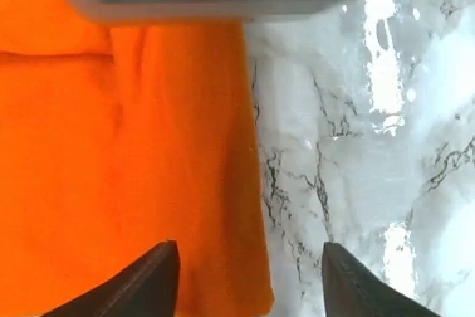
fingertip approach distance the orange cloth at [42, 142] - 7.2 centimeters
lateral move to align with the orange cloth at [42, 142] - Left: 9.1 centimeters
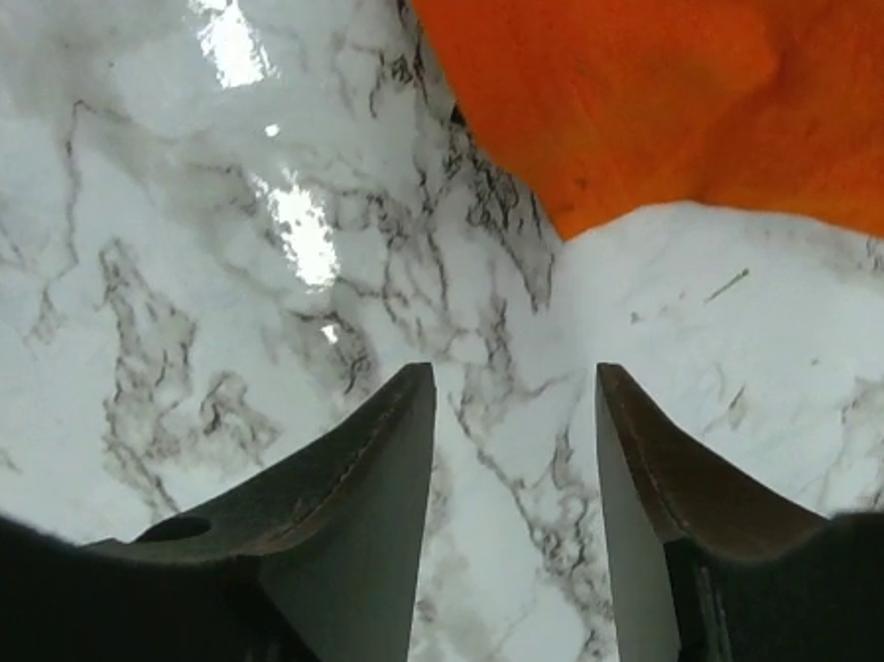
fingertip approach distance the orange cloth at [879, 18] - 2.3 centimeters
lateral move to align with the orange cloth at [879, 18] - Right: 5.7 centimeters
